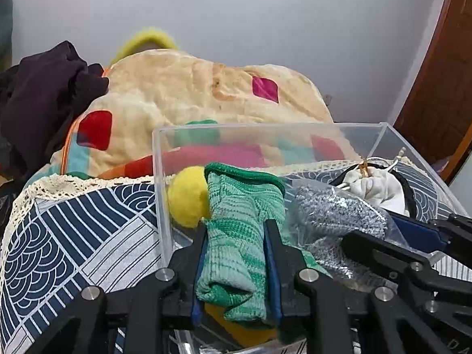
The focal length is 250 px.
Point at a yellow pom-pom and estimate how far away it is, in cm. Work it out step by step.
Position in the image: (186, 199)
Opposite edges: (184, 168), (191, 228)
Size in the image = √((191 − 184)² + (228 − 168)²) = 60 px
Physical size ≈ 4.6 cm
Distance = focal length × physical size ÷ size in the image = 250 × 4.6 ÷ 60 = 19.2 cm
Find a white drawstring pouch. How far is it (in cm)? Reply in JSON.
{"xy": [369, 183], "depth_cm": 17.0}
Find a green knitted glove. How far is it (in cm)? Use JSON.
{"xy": [240, 228], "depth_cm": 10.6}
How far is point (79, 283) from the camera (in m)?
0.14
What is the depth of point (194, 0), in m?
1.12
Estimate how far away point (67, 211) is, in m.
0.19
